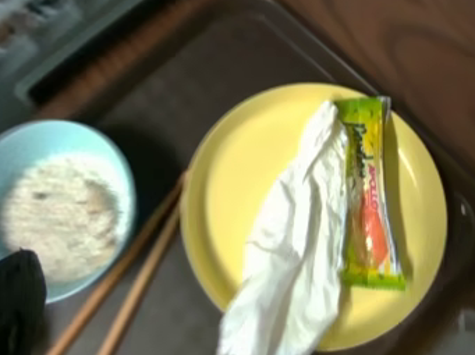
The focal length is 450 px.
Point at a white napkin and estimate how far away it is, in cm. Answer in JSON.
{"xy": [282, 312], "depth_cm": 29.1}
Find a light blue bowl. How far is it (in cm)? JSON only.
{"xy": [34, 142], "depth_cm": 32.4}
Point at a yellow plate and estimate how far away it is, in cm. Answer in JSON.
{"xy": [247, 149], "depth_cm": 34.6}
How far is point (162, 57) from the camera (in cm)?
37.7
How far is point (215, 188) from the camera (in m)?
0.340
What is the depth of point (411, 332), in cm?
31.2
